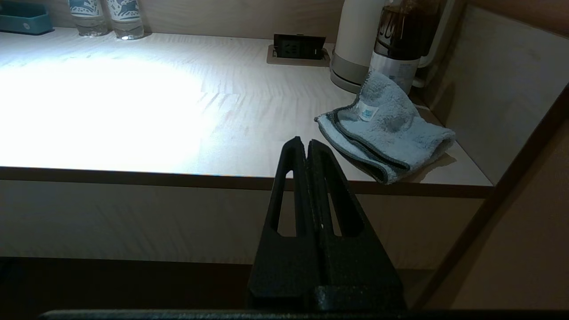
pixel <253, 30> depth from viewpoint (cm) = 70.7
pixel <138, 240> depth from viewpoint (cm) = 36.4
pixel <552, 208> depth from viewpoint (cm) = 27.8
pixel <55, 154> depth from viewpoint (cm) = 31.7
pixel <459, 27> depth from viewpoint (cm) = 38.8
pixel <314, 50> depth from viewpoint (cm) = 62.8
